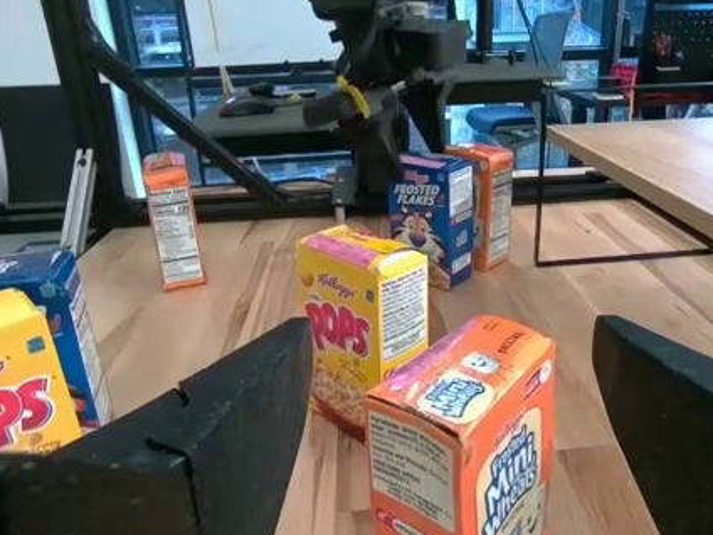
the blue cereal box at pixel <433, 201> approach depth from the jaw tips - 391 millimetres
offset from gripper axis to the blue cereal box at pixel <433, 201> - right by 13 millimetres, then down by 84 millimetres
